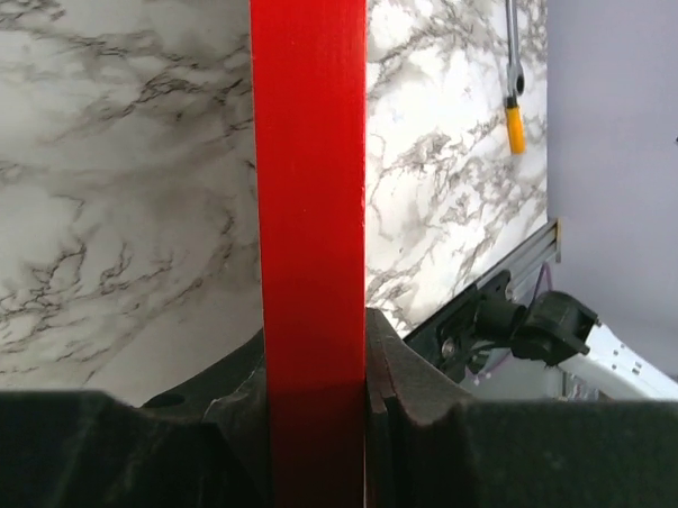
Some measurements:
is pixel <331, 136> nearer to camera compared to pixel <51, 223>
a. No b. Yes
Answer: b. Yes
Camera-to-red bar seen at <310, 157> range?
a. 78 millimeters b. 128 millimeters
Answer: a. 78 millimeters
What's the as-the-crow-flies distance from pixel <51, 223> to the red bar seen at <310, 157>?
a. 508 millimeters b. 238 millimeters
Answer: b. 238 millimeters
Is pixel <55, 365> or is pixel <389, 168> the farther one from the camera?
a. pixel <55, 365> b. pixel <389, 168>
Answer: b. pixel <389, 168>
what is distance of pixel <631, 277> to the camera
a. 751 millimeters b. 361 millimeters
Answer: a. 751 millimeters
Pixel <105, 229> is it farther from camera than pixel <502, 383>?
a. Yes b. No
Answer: b. No
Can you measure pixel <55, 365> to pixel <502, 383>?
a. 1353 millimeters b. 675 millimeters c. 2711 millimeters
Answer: b. 675 millimeters
